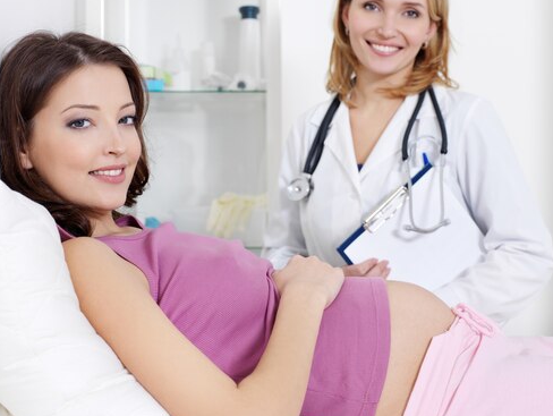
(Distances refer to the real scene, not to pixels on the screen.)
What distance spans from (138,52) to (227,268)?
1.35 m

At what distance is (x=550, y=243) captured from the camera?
1.70 meters

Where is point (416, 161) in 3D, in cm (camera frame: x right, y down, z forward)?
(32, -11, 172)

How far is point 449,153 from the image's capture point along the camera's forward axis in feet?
5.66

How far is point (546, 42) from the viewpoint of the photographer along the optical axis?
7.99 feet

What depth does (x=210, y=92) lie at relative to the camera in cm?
230

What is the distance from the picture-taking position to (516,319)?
8.13ft

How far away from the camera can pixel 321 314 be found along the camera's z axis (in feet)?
3.58

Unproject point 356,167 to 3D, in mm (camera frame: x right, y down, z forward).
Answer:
(188, -96, 1752)

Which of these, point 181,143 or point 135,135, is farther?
point 181,143

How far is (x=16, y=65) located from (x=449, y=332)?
2.64ft

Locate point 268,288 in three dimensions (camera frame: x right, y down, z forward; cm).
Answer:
(-1, 13, 121)

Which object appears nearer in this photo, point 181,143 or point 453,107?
point 453,107

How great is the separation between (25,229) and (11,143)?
0.25 metres

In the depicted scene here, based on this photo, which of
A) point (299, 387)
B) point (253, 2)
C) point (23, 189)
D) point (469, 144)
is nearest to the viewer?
point (299, 387)

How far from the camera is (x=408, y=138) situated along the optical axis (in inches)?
68.2

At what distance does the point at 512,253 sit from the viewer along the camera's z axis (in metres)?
1.67

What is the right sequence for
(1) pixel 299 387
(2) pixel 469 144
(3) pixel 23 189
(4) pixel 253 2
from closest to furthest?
(1) pixel 299 387
(3) pixel 23 189
(2) pixel 469 144
(4) pixel 253 2

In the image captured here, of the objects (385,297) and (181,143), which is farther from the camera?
(181,143)

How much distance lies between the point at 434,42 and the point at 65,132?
1022mm

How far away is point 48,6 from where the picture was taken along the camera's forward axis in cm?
152

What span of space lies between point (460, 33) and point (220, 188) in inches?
37.3

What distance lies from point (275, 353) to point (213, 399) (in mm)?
120
